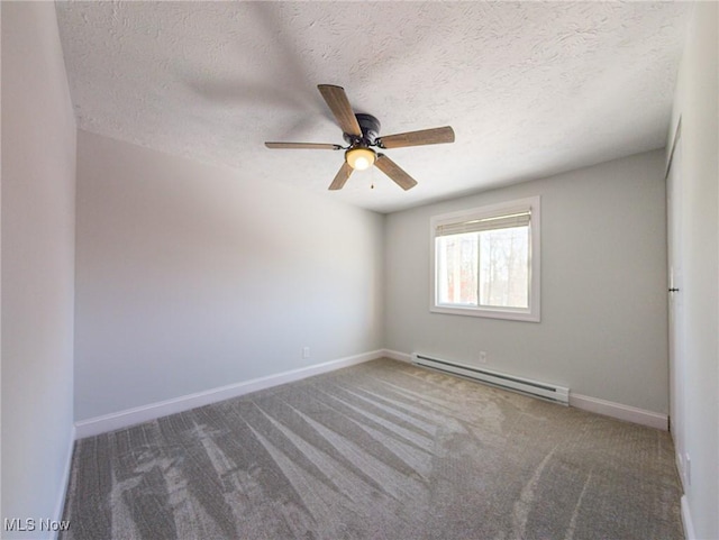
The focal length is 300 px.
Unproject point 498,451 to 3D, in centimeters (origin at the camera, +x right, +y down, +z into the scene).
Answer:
(101, 132, 215)

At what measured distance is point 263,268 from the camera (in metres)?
3.40

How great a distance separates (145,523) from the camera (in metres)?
1.50

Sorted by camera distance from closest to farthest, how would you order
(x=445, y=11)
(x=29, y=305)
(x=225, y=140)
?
1. (x=29, y=305)
2. (x=445, y=11)
3. (x=225, y=140)

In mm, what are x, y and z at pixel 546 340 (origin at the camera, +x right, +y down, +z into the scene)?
(1987, 752, 3145)

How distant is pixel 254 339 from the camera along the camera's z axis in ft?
10.9

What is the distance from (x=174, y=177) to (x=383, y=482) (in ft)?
9.93

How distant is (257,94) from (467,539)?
272 centimetres

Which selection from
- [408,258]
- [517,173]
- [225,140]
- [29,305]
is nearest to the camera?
[29,305]

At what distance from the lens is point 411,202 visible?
4.23 meters

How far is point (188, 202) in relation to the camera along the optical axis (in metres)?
2.86

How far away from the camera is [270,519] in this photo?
1.53m

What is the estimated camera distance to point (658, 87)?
1778 mm

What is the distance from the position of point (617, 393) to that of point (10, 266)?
401 cm

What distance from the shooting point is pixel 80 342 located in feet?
7.50

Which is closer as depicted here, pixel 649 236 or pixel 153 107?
pixel 153 107

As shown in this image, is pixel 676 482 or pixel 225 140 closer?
pixel 676 482

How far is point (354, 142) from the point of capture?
2.02m

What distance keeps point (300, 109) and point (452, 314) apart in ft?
10.1

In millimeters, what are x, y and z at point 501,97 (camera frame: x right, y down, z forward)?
(905, -1102, 1886)

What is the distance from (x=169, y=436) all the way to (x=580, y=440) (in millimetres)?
3205

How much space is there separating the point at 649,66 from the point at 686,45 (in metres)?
0.17

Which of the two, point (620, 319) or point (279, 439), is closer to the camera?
point (279, 439)
